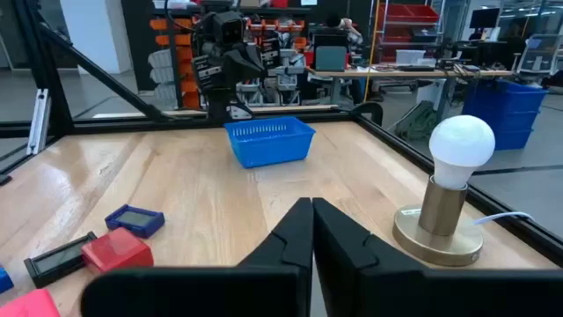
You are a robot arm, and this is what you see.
Is point column 296, row 149 nearer to the point the photo was taken from than point column 510, row 130? Reply YES or NO.
=> YES.
Work out how far point column 510, row 130 is from point column 318, row 66. Answer in centimeters.
=> About 218.8 centimeters.
Give me the direct distance from point column 458, row 110 to point column 296, row 149. Answer in centimeters.
=> About 359.9 centimeters.
Give an estimate of the distance between point column 268, row 149 and point column 96, row 227. Answer in centimeters.
=> About 28.6 centimeters.
how far away is point column 458, row 110 from the camera in this shot
Answer in centimeters.
=> About 341.2 centimeters.
I'm trying to figure out if point column 318, row 66 or point column 268, row 149 is closer to the camera. Which?
=> Point column 268, row 149.
does point column 96, row 227 sit further than 20 centimeters away from the lens
Reply YES or NO.
=> YES.
